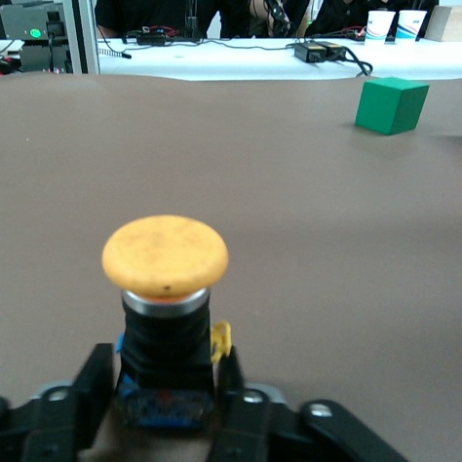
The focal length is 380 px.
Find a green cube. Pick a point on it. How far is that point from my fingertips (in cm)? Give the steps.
Where the fingertips would meet: at (164, 380), depth ≈ 16.4 cm
Green cube: at (392, 101), depth ≈ 40.4 cm
Ahead = object depth - fingertip depth = 40.4 - 16.4 = 24.0 cm
Right of the fingertips ≈ 23.1 cm
Down from the fingertips ≈ -20.9 cm
Total distance = √(ahead² + right² + down²) = √(24.0² + 23.1² + (-20.9)²) = 39.3 cm
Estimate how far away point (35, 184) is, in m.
0.318
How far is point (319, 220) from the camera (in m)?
0.270
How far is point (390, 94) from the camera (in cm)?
40.4
